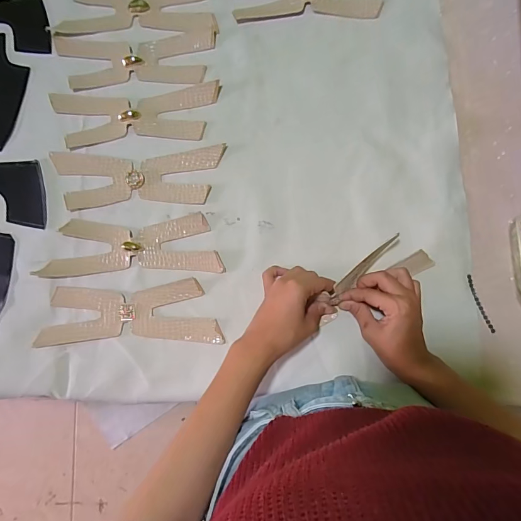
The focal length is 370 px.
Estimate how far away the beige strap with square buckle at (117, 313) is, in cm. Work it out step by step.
Opposite edges: (32, 343), (224, 339)
Physical size: about 24.4 cm
Apparent size = sqrt((224 - 32)^2 + (343 - 339)^2) = 192 px
Depth = focal length * physical size / apparent size = 370 * 24.4 / 192 = 47.0 cm
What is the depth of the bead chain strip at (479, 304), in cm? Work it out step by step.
Opposite edges: (467, 275), (492, 333)
Physical size: about 7.6 cm
Apparent size = sqrt((492 - 467)^2 + (333 - 275)^2) = 63 px
Depth = focal length * physical size / apparent size = 370 * 7.6 / 63 = 44.6 cm
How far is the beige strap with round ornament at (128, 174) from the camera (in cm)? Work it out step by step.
Opposite edges: (50, 159), (225, 150)
Physical size: about 23.5 cm
Apparent size = sqrt((225 - 50)^2 + (159 - 150)^2) = 175 px
Depth = focal length * physical size / apparent size = 370 * 23.5 / 175 = 49.7 cm
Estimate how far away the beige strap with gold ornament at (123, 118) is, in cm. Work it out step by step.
Opposite edges: (51, 105), (219, 90)
Physical size: about 23.2 cm
Apparent size = sqrt((219 - 51)^2 + (105 - 90)^2) = 169 px
Depth = focal length * physical size / apparent size = 370 * 23.2 / 169 = 50.8 cm
